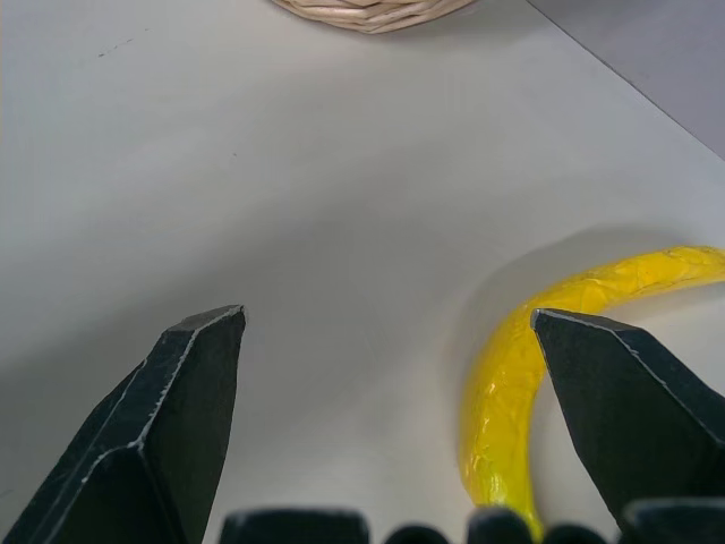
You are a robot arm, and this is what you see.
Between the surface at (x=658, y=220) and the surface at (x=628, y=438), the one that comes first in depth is the surface at (x=628, y=438).
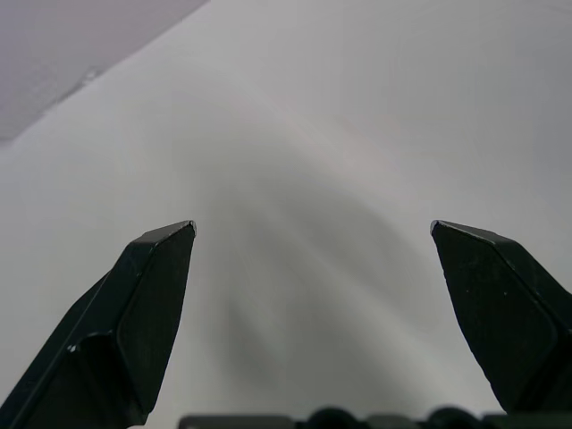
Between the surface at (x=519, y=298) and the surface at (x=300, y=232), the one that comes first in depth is the surface at (x=519, y=298).
